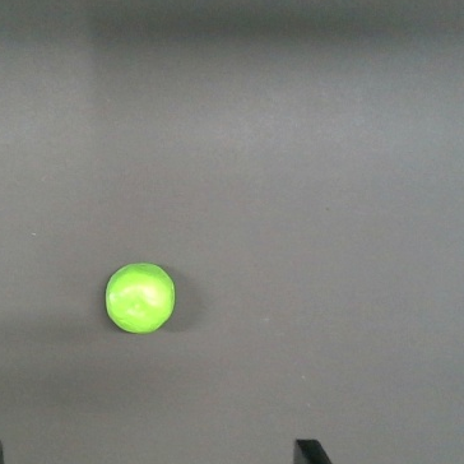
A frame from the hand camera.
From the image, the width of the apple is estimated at seventy-seven millimetres.
